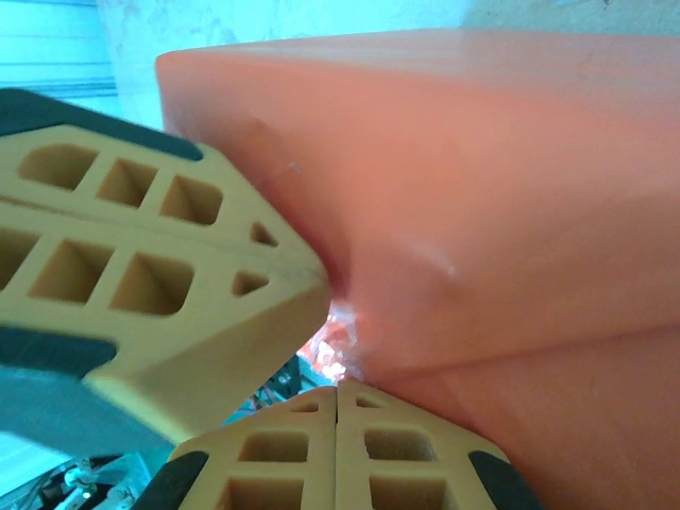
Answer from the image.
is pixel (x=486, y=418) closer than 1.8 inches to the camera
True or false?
false
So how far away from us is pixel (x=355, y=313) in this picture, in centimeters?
8.1 centimeters
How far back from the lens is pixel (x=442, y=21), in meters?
0.210 meters
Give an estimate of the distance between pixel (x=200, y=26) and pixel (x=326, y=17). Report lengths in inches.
6.7 inches
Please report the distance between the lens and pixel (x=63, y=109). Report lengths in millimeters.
80 millimeters
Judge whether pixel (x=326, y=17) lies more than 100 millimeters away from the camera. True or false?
true
